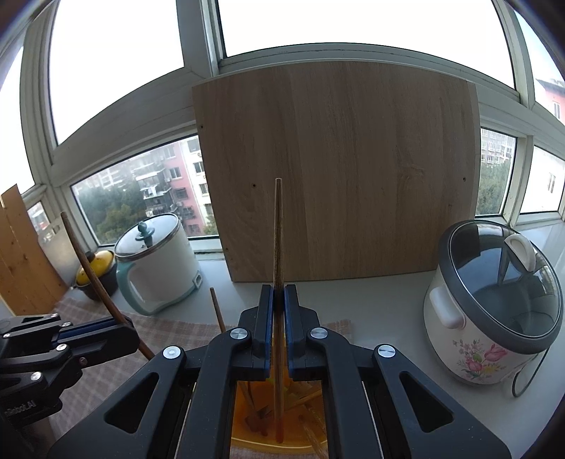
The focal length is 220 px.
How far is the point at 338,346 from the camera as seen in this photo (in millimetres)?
71

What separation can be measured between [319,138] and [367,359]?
324 mm

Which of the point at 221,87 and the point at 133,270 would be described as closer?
the point at 221,87

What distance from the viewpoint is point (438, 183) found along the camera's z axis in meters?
0.314

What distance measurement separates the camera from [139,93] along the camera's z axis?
1.057ft

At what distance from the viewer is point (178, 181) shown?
0.509 metres

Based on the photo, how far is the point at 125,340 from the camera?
0.291 ft

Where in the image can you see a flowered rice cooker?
[494, 311]

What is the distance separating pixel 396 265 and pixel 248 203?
0.318 m

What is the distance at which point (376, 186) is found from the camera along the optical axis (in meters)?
0.339

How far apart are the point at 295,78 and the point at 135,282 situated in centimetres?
45.7

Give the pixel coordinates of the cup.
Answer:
[247, 427]

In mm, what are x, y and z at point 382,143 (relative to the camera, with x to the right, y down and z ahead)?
(171, -150, 306)

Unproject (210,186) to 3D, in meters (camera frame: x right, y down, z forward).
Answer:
(-0.123, -0.089, 0.379)

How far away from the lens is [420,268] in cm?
39.3

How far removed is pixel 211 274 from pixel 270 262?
0.165 metres

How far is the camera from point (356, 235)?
38.3 centimetres

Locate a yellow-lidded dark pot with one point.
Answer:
(97, 272)

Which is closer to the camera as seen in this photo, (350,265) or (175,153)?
(350,265)
